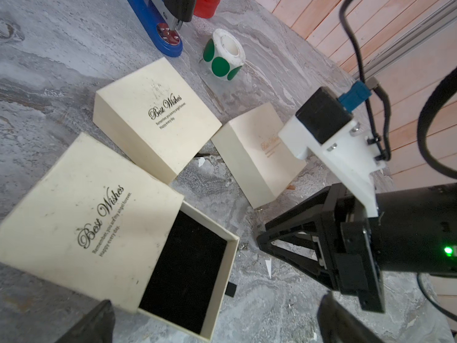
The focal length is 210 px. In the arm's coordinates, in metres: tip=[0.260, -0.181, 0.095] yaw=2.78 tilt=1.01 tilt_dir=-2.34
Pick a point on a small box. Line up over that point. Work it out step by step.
Small box: at (152, 115)
Spot straight below the gripper: (168, 300)
Offset right in the picture ~ -0.032 m
Offset up in the picture ~ 0.124 m
Picture right, in the arm's axes = (cos(yaw), sin(yaw)) = (cos(2.78), sin(2.78)) = (-0.935, 0.354)
Picture up, in the arm's axes = (-sin(yaw), cos(yaw)) = (-0.354, -0.935)
Move = offset right * picture right + offset up * picture up = -0.032 * (-0.935, 0.354) + 0.124 * (-0.354, -0.935) = (-0.014, -0.127) m
Goal = tip + move = (0.260, -0.181) + (-0.014, -0.127) = (0.246, -0.308) m
Distance to move = sqrt((-0.014)**2 + (-0.127)**2) = 0.128 m
Lined up to begin with (within 0.02 m)? 0.128 >= 0.02, so no
